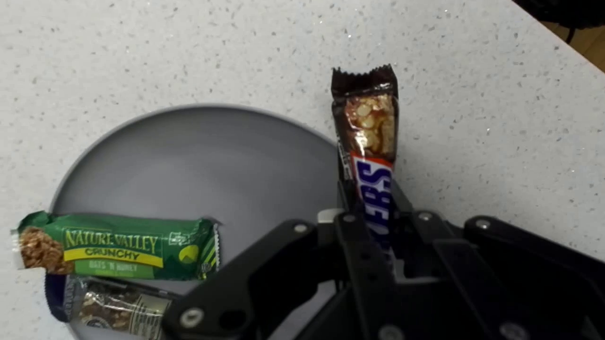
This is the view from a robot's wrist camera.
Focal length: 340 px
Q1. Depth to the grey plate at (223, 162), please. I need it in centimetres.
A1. The grey plate at (223, 162) sits about 23.8 centimetres away.

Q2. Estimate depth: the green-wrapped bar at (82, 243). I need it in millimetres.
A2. Looks like 228 millimetres.

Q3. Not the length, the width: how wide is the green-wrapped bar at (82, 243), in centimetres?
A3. I'd estimate 4.1 centimetres.

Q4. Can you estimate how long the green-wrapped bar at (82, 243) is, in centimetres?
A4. Roughly 13.4 centimetres at its longest.

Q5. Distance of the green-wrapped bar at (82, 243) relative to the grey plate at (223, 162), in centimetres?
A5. Around 10.6 centimetres, point to point.

